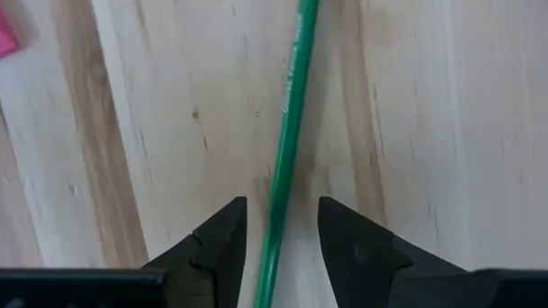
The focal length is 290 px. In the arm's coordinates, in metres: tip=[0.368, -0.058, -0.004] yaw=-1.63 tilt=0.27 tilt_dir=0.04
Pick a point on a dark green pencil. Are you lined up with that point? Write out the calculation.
Dark green pencil: at (288, 131)
Where the gripper would land: (286, 207)
Offset right in the picture ~ 0.000 m
Offset up in the picture ~ 0.029 m
Picture right, in the arm's axes = (cos(yaw), sin(yaw)) = (cos(-1.63), sin(-1.63)) = (-0.059, -0.998)
Picture up, in the arm's axes = (-sin(yaw), cos(yaw)) = (0.998, -0.059)
Move = offset right * picture right + offset up * picture up = 0.000 * (-0.059, -0.998) + 0.029 * (0.998, -0.059) = (0.029, -0.002) m
Goal = tip + move = (0.368, -0.058) + (0.029, -0.002) = (0.397, -0.060) m
Distance to move = sqrt(0.029**2 + (-0.002)**2) = 0.029 m
Lined up (within 0.02 m)? 0.029 >= 0.02, so no
